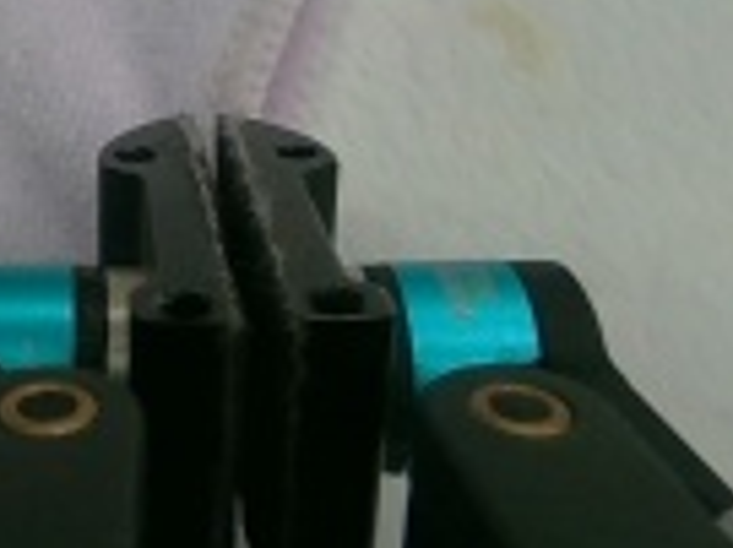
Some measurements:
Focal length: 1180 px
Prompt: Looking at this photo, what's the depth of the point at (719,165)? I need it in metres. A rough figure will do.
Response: 0.14 metres

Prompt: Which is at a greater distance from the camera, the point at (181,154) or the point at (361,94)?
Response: The point at (361,94)

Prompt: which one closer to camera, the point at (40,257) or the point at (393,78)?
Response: The point at (40,257)

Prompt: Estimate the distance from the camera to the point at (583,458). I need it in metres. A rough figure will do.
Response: 0.07 metres

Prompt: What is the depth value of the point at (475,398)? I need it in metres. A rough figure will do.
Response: 0.07 metres

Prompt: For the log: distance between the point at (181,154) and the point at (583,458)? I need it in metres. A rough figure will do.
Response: 0.04 metres

